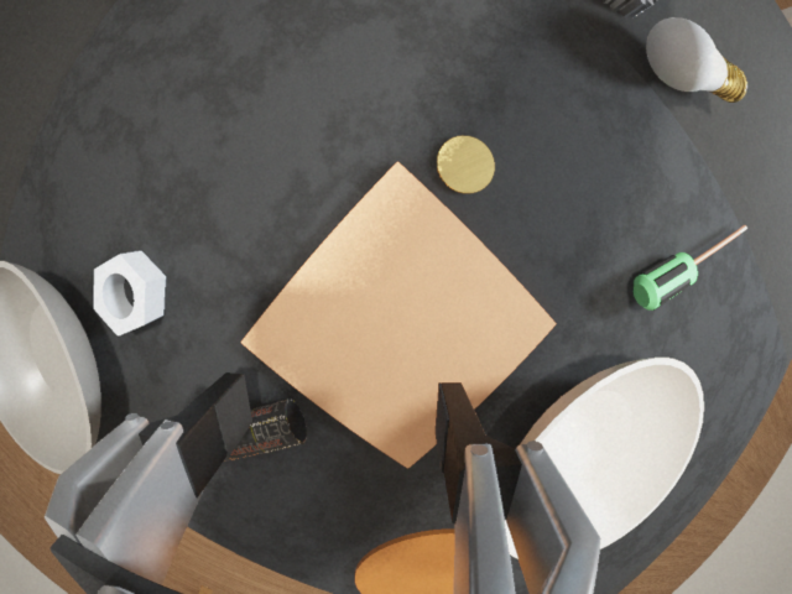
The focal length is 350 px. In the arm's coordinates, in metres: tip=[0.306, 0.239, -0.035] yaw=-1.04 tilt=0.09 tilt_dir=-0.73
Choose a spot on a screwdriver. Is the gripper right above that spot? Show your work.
Screwdriver: pixel (671, 276)
Going straight down, the gripper lands at: (341, 383)
Gap right in the image ≈ 0.157 m
Gap up in the image ≈ 0.050 m
Image right, in the arm's axes = (cos(yaw), sin(yaw)) = (cos(-1.04), sin(-1.04)) = (0.506, -0.862)
Image up, in the arm's axes = (-sin(yaw), cos(yaw)) = (0.862, 0.506)
Move = gap right × image right + gap up × image up = 0.157 × (0.506, -0.862) + 0.050 × (0.862, 0.506) = (0.123, -0.110) m
New position = tip + move = (0.306, 0.239) + (0.123, -0.110) = (0.429, 0.129) m
Distance to move = √(0.123² + (-0.110)²) = 0.165 m
Lined up (within 0.02 m)? 0.165 ≥ 0.02, so no
